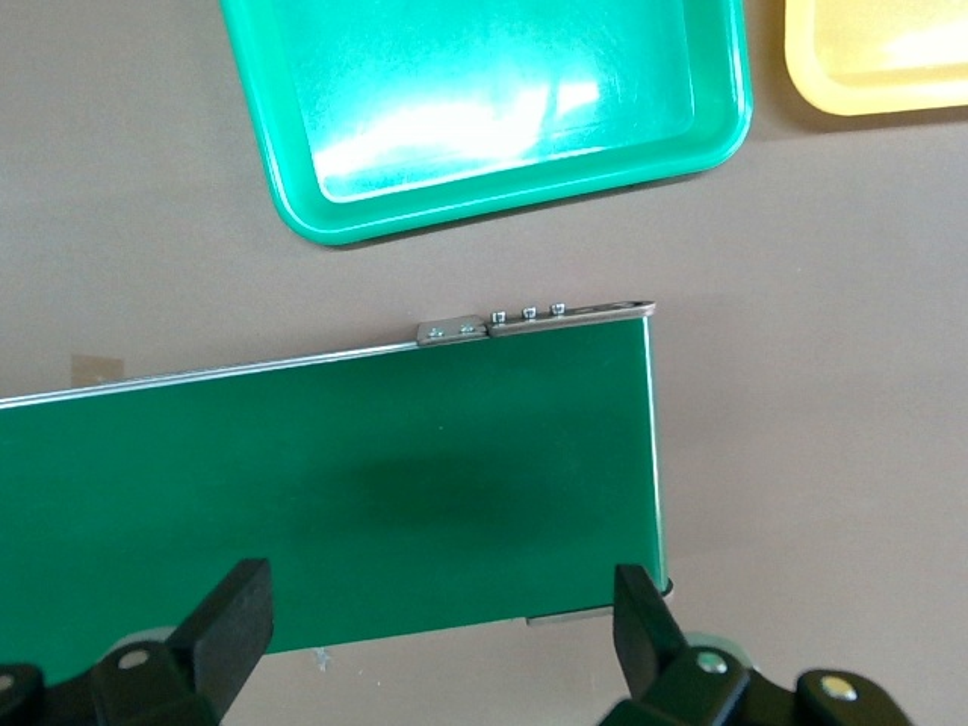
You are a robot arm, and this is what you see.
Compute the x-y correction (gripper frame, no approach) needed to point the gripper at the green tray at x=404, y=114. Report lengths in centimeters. Left 3.3 cm and up 17.7 cm
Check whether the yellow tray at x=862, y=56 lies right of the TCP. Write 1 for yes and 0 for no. 1
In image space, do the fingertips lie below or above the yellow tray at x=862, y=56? Below
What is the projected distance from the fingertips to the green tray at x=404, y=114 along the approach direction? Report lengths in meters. 0.174 m
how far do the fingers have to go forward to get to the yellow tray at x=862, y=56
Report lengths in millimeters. 180 mm
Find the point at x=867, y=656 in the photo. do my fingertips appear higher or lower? Higher
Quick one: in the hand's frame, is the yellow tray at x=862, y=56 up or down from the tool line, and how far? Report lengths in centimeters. Up 21.1 cm
